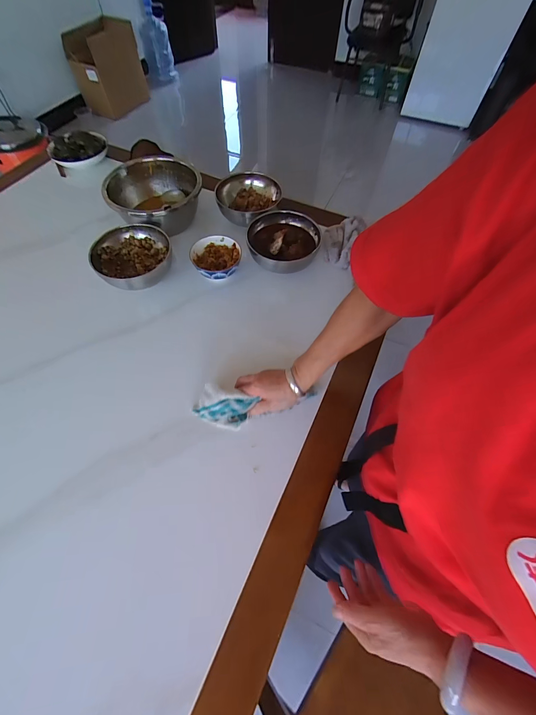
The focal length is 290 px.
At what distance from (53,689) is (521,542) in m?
0.540

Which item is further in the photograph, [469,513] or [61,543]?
[61,543]

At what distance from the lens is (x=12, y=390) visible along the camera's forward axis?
1.859 feet

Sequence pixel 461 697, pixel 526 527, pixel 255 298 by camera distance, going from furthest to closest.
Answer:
1. pixel 255 298
2. pixel 461 697
3. pixel 526 527

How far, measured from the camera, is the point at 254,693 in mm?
357

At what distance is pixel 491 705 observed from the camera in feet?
0.859

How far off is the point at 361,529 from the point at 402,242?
722mm

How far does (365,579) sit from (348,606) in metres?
0.055

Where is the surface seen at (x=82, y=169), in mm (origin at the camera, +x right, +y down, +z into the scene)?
(-587, -597, 933)

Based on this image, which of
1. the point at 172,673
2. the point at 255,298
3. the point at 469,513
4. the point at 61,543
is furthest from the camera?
the point at 255,298

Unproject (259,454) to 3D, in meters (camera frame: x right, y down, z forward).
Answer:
(-0.015, 0.169, 0.511)

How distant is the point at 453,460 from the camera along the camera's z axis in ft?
0.658

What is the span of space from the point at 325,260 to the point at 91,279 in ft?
1.785

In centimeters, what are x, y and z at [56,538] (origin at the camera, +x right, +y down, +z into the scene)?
(-32.0, 27.4, 44.4)

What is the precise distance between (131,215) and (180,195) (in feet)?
0.678

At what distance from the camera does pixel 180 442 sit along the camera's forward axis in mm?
510

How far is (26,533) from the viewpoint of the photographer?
0.450 metres

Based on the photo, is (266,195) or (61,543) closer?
(61,543)

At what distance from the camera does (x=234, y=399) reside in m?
0.492

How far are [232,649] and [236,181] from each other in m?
0.936

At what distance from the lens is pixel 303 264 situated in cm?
65.0

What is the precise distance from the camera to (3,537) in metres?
0.450

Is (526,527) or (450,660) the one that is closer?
(526,527)
